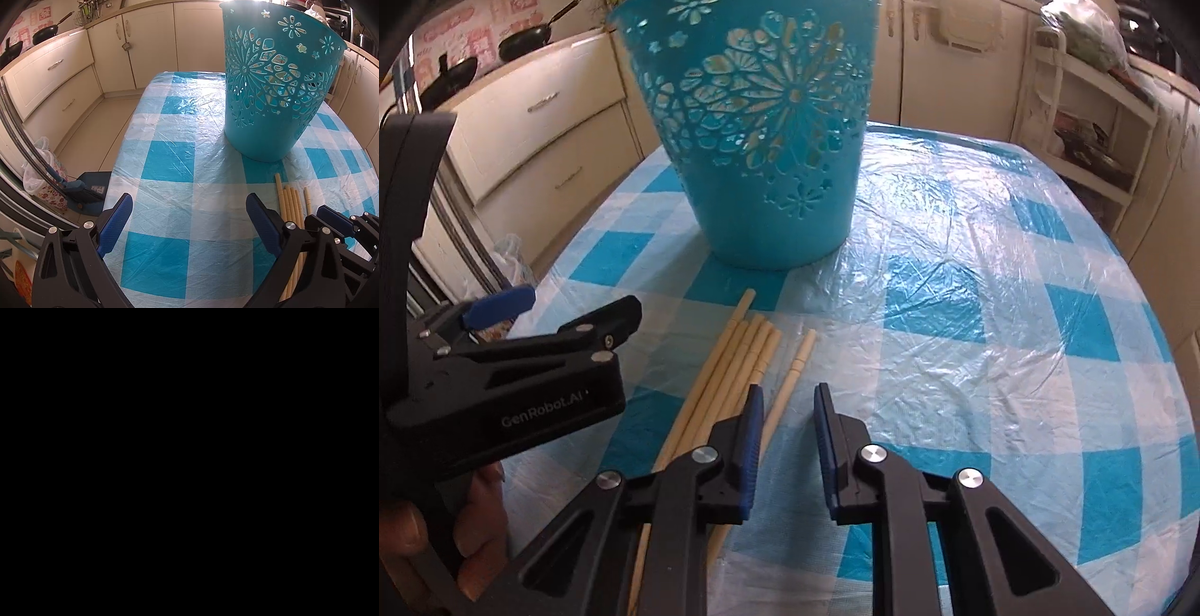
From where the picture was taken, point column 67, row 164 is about 70.0 centimetres away.
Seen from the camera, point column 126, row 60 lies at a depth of 85.4 centimetres.
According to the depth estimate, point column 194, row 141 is 17.9 centimetres from the camera.
